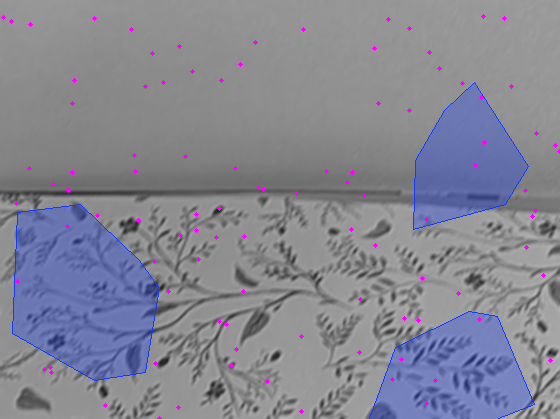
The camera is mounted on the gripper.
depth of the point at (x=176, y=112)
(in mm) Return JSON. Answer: {"result_mm": 515}
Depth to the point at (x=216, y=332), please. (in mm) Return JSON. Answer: {"result_mm": 466}
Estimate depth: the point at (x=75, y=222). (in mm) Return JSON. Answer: {"result_mm": 551}
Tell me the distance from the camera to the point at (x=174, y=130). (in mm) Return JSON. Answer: {"result_mm": 529}
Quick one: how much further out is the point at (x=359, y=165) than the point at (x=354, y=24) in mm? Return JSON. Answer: {"result_mm": 105}
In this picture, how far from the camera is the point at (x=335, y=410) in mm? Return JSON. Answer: {"result_mm": 420}
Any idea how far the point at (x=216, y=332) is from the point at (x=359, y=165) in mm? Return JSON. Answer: {"result_mm": 194}
